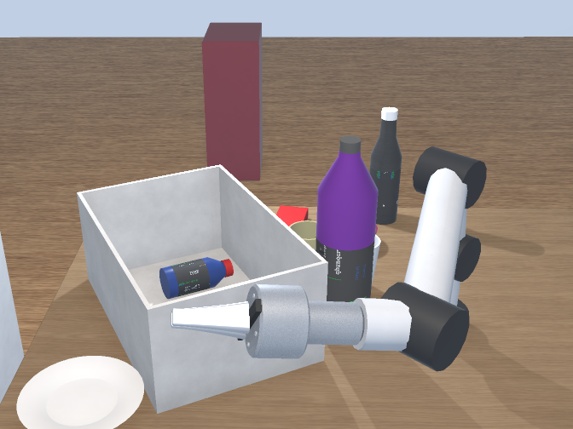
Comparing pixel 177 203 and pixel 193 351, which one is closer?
pixel 193 351

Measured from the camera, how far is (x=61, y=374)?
1045 mm

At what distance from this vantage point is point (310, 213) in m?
1.526

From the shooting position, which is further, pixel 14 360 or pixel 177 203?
pixel 14 360

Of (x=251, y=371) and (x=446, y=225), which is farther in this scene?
(x=251, y=371)

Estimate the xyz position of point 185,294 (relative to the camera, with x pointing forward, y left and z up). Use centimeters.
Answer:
(122.9, 16.9, -13.3)

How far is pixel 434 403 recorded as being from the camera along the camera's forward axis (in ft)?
3.345

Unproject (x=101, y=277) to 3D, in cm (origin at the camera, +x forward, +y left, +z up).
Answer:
(116.1, 29.3, -10.0)

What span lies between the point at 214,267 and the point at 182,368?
0.929 ft

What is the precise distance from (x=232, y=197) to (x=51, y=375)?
0.431m

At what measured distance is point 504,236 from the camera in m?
1.447

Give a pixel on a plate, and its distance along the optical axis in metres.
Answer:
(81, 394), 1.017 metres

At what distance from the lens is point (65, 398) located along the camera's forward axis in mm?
1008

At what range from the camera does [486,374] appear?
1076 millimetres

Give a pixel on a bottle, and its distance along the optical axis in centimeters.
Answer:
(193,276), 122.0 centimeters

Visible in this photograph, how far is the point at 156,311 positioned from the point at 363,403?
0.317 meters

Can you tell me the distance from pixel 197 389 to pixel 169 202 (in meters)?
0.399

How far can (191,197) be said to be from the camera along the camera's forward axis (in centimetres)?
131.2

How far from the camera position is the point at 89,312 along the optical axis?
1199 millimetres
